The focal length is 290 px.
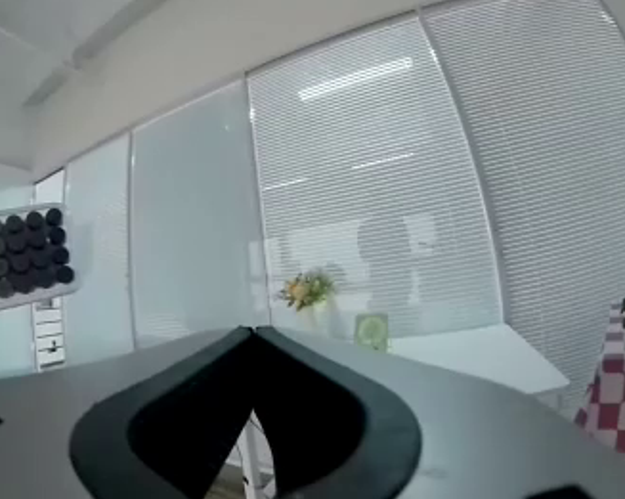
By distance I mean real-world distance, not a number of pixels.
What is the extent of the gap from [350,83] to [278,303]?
1116mm

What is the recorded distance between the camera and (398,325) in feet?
4.06

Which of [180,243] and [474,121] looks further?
[180,243]

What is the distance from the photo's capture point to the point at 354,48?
3.968 ft

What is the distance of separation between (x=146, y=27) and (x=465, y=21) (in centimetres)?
228.8

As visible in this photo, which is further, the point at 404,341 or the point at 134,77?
the point at 134,77

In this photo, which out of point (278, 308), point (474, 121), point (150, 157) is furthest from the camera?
point (150, 157)

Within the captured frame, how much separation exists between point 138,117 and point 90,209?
832mm

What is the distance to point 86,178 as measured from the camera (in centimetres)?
184.6

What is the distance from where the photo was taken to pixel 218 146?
146.3cm

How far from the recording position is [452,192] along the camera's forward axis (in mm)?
1143

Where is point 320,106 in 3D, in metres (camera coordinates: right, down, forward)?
(0.052, -0.688, 1.286)

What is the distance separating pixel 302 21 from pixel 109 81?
1737 millimetres

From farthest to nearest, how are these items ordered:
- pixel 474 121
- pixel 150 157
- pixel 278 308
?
pixel 150 157 → pixel 278 308 → pixel 474 121

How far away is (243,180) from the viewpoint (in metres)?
1.43

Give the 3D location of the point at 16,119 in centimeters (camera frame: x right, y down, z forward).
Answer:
(-326.5, -126.3, 196.4)

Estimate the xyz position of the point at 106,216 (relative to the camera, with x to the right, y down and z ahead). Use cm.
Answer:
(-148.1, -17.6, 176.3)

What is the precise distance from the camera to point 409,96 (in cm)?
115.9

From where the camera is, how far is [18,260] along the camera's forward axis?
0.664 feet

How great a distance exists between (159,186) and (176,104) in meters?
0.55

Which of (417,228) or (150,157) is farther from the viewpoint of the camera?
(150,157)

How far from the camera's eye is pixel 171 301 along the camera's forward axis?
1597 mm

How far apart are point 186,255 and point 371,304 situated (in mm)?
1018
